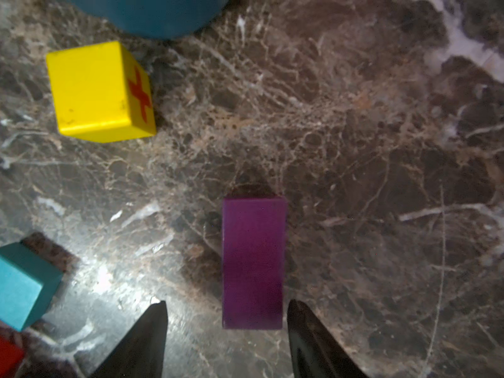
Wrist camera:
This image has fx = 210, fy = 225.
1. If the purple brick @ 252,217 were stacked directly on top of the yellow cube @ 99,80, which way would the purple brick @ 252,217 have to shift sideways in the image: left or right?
left
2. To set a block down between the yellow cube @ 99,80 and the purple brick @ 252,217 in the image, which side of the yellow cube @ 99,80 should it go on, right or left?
right
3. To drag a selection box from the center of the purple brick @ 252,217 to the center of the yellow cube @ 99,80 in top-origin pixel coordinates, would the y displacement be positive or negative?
negative
